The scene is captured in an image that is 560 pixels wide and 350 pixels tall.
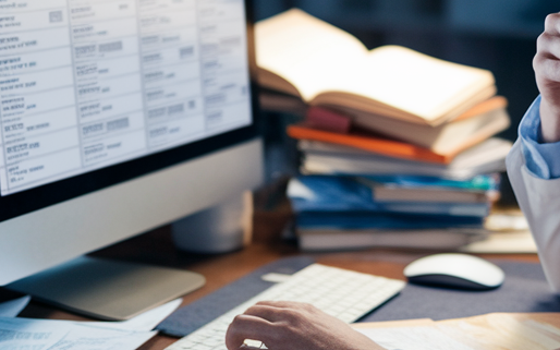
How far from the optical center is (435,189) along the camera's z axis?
4.84ft

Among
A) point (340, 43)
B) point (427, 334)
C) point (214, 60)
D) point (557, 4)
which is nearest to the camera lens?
point (427, 334)

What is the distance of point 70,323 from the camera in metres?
1.18

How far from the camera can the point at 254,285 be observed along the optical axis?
1293 millimetres

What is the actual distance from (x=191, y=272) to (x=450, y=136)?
1.49 feet

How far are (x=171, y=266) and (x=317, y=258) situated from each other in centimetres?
21

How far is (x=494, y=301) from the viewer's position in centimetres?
123

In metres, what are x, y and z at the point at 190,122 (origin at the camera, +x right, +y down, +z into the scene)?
(-0.12, -0.07, 1.34)

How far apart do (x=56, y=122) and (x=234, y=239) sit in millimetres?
409

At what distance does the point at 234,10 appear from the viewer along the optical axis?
1394 millimetres

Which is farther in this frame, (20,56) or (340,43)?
(340,43)

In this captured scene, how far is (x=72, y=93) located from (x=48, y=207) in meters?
0.14

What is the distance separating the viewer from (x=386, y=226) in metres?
1.48

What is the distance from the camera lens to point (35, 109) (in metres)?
1.12

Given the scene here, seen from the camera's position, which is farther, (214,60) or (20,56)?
(214,60)

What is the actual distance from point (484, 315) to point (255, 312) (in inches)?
11.5

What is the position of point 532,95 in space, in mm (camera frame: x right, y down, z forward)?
(785, -247, 2956)

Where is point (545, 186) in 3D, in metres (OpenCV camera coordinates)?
(0.36, 0.02, 1.28)

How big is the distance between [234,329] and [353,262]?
0.41 m

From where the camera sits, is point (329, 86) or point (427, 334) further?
point (329, 86)

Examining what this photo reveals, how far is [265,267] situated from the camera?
54.2 inches

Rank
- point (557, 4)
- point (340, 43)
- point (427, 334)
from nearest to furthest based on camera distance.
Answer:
1. point (427, 334)
2. point (340, 43)
3. point (557, 4)

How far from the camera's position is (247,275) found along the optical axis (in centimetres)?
134
